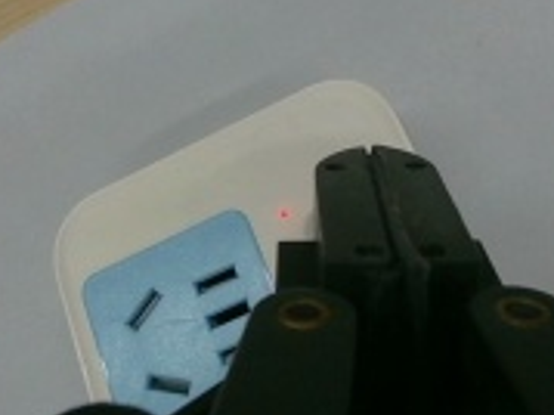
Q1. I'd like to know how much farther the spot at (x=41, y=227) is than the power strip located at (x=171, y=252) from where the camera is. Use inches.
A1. 1.7 inches.

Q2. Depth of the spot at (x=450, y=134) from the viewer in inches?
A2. 5.6 inches.

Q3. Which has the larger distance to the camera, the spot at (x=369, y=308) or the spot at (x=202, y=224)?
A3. The spot at (x=202, y=224).

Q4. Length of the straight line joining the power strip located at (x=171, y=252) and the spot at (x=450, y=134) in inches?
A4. 2.5 inches.

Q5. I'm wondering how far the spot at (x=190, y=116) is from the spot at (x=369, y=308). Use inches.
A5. 3.7 inches.

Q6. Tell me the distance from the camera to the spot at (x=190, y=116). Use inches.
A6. 6.4 inches.

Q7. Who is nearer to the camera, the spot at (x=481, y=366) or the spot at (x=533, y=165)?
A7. The spot at (x=481, y=366).

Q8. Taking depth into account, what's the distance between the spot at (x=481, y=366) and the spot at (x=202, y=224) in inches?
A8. 2.6 inches.

